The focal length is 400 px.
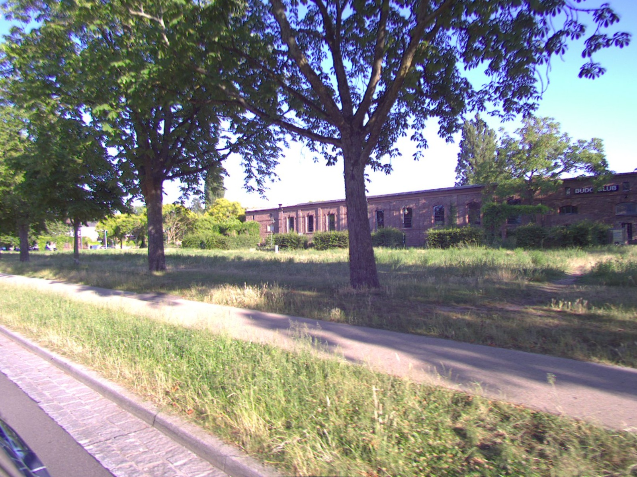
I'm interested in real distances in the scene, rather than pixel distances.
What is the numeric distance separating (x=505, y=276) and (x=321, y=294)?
17.2 ft

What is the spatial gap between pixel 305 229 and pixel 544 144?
35.2 metres

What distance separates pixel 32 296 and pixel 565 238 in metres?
29.2

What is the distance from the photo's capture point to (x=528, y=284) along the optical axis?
9579 mm

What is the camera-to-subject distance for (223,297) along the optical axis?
9522mm

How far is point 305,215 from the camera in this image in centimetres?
6230

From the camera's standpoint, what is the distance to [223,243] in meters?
52.2

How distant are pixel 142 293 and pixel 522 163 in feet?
120

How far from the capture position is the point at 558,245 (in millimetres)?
27107

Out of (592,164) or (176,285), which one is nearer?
(176,285)

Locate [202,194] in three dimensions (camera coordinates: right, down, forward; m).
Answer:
(-5.08, -1.87, 17.38)

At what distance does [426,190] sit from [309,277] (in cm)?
3815

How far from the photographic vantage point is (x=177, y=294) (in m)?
11.2

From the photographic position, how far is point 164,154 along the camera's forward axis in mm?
15608

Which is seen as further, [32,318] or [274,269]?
[274,269]

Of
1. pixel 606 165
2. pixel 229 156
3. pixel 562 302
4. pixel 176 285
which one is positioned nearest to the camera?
pixel 562 302

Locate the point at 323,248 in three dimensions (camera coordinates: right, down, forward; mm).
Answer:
(529, 1009, 40779)

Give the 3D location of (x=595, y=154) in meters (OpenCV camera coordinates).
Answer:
(23.26, -6.83, 33.23)

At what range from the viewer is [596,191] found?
34.9 m

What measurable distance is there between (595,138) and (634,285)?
111 ft

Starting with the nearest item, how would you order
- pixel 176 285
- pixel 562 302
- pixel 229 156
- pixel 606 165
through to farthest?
pixel 562 302 → pixel 176 285 → pixel 229 156 → pixel 606 165

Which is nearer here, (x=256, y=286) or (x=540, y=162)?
(x=256, y=286)

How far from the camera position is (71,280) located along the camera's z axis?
670 inches
